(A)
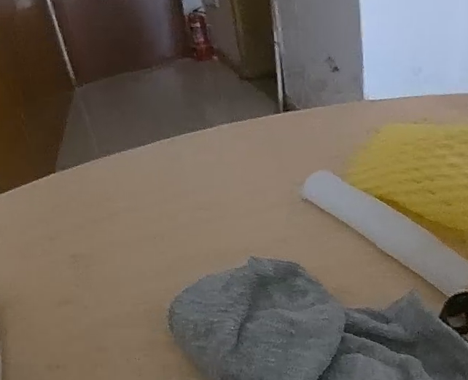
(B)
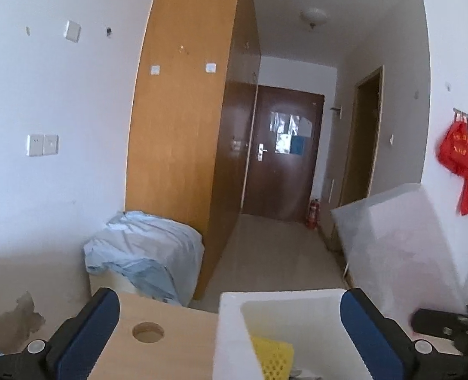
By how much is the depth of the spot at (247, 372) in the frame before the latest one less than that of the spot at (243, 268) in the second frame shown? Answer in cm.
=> 219.3 cm
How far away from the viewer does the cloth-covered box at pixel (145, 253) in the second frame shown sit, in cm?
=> Roughly 121.0 cm
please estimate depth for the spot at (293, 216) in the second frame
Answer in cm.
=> Roughly 408.5 cm
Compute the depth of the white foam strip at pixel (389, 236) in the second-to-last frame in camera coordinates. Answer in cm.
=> Roughly 19.6 cm
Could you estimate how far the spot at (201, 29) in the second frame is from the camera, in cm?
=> Roughly 144.6 cm
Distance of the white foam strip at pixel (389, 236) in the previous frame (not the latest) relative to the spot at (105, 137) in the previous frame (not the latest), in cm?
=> Roughly 246.1 cm
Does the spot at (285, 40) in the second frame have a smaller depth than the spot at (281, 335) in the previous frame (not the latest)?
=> No
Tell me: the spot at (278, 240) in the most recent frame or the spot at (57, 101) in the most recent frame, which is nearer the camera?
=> The spot at (57, 101) in the most recent frame
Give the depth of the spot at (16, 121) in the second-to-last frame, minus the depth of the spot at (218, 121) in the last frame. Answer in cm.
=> 26.9 cm
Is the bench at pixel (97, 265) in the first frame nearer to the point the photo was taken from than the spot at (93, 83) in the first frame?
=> Yes
